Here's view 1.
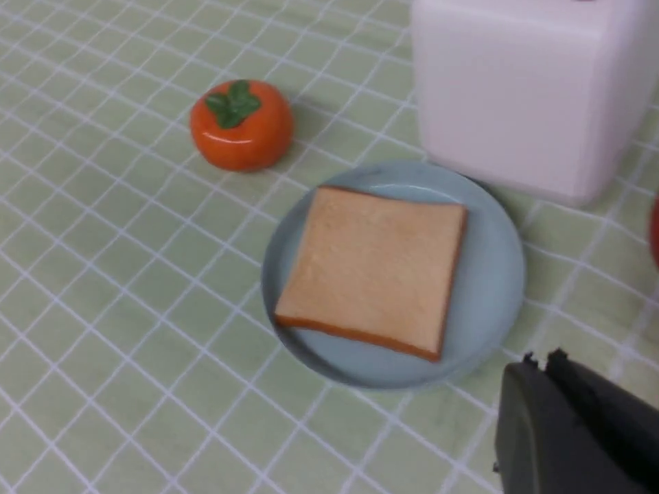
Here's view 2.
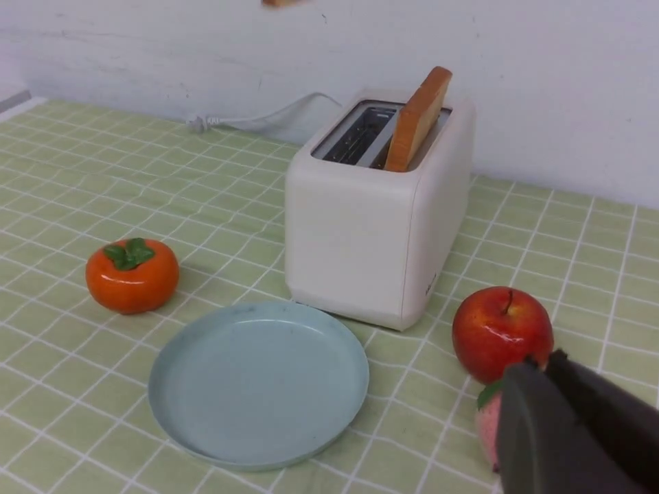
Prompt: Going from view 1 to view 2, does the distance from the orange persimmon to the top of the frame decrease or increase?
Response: increase

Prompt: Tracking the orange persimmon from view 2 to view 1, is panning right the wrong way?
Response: no

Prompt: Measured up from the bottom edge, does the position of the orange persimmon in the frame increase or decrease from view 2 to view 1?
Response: increase

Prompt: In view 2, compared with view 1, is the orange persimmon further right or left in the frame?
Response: left

